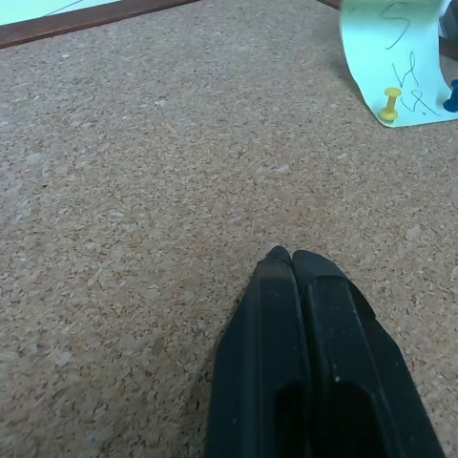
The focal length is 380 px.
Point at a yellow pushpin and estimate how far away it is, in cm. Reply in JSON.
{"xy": [388, 114], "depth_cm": 16.1}
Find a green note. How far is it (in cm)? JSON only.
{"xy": [390, 37], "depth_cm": 18.4}
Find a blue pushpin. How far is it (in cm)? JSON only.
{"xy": [452, 104], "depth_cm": 17.2}
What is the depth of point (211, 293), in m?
0.101
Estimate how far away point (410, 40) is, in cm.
18.6
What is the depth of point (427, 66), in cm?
18.8
